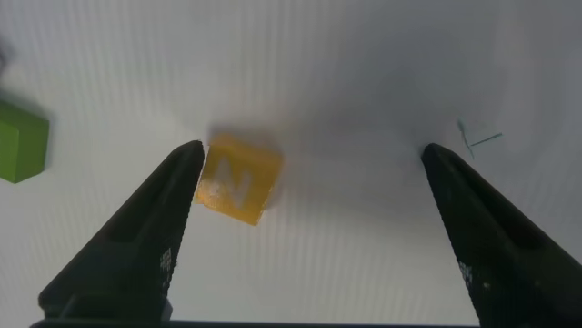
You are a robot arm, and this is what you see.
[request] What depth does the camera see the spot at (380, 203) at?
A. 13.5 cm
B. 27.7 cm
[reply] A.
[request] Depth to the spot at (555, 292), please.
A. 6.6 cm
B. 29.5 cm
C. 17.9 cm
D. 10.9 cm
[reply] A.
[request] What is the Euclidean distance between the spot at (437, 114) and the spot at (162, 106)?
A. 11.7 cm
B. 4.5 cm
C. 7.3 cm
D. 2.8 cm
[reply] A.
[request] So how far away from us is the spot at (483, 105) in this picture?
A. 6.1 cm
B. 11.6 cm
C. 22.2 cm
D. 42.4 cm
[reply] B.
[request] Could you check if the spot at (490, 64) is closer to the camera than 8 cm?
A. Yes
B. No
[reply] B.
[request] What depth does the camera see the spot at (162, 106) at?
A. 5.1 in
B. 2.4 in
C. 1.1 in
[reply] A.
